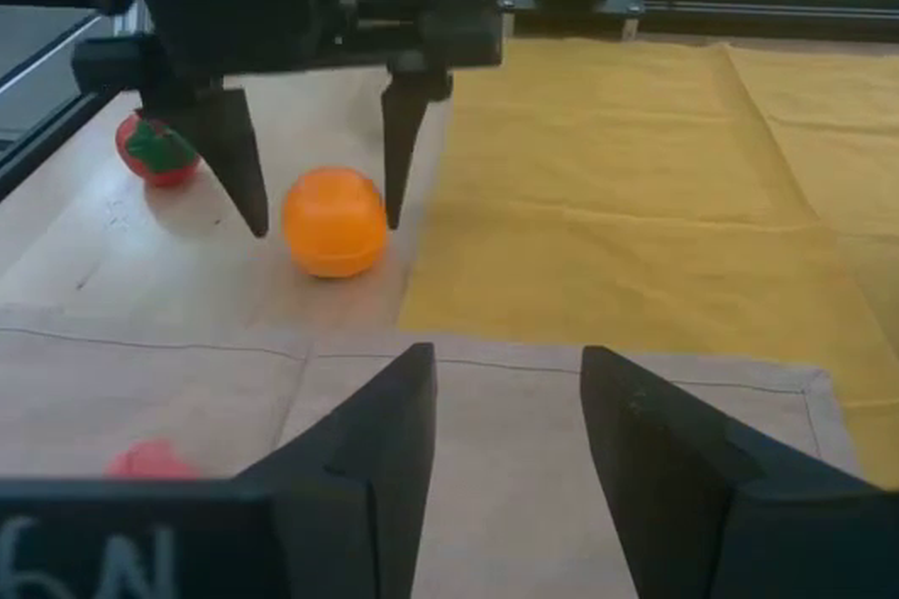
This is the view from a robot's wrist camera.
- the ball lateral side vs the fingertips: left
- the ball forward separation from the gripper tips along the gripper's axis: 161 millimeters
